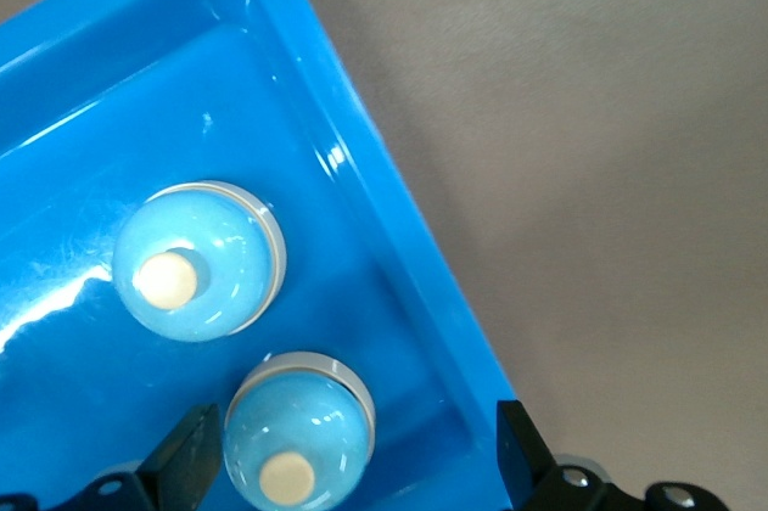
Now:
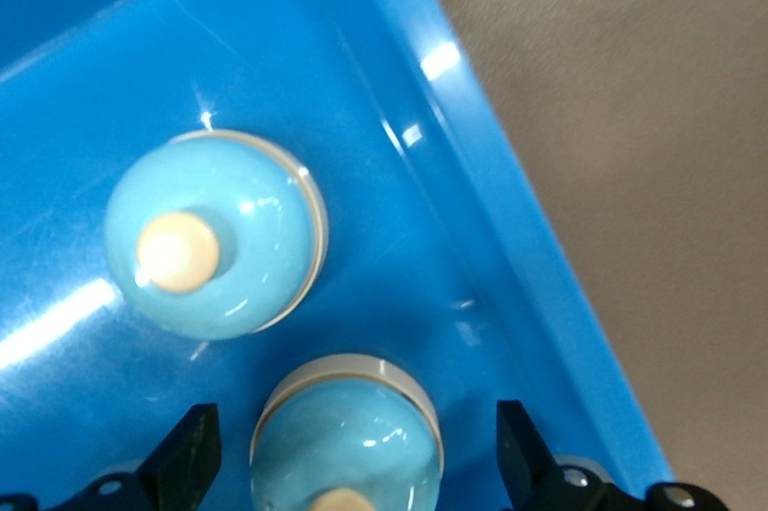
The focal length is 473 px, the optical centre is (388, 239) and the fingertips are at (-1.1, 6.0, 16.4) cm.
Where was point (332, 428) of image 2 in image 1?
[285, 408]
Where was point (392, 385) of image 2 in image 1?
[335, 377]
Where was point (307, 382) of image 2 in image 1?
[271, 373]
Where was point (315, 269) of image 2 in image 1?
[275, 285]
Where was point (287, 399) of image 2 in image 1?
[255, 385]
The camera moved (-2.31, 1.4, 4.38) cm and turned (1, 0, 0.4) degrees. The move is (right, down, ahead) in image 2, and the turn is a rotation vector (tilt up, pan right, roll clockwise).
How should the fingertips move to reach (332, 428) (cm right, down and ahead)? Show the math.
Same point in image 1: (285, 408)
Lens distortion: small
Without the rotation = (285, 408) rotated by (-1, 0, -0.4) degrees = (286, 418)
Parallax in x = 286 - 332 = -46 px
Pixels from centre = 286 - 388 = -102 px
Depth = (focal length * move right - pixels from centre * move ahead) / parallax = (473 * (-2.31) - (-102) * 4.38) / (-46) = (-1092.63 - (-446.76)) / (-46) = -645.87 / (-46) = 14.0 cm
Right of the camera = (x - centre x) * depth / focal length = (332 - 388) * 14.0 / 473 = -1.7 cm
Down from the camera = (y - centre y) * depth / focal length = (428 - 239) * 14.0 / 473 = 5.6 cm
From the fingertips = (right, down, depth) - fingertips = (-1.7, 5.6, 14.0) - (-1.1, 6.0, 16.4) = (-0.6, -0.4, -2.4) cm
Between the fingers? yes
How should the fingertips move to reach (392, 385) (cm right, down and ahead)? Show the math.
Same point in image 1: (335, 377)
Lens distortion: small
Without the rotation = (335, 377) rotated by (-1, 0, -0.4) degrees = (336, 386)
Parallax in x = 336 - 392 = -56 px
Pixels from centre = 336 - 388 = -52 px
Depth = (focal length * move right - pixels from centre * move ahead) / parallax = (473 * (-2.31) - (-52) * 4.38) / (-56) = (-1092.63 - (-227.76)) / (-56) = -864.87 / (-56) = 15.4 cm
Right of the camera = (x - centre x) * depth / focal length = (392 - 388) * 15.4 / 473 = 0.1 cm
Down from the camera = (y - centre y) * depth / focal length = (385 - 239) * 15.4 / 473 = 4.8 cm
From the fingertips = (right, down, depth) - fingertips = (0.1, 4.8, 15.4) - (-1.1, 6.0, 16.4) = (1.2, -1.2, -1.0) cm
Between the fingers? maybe
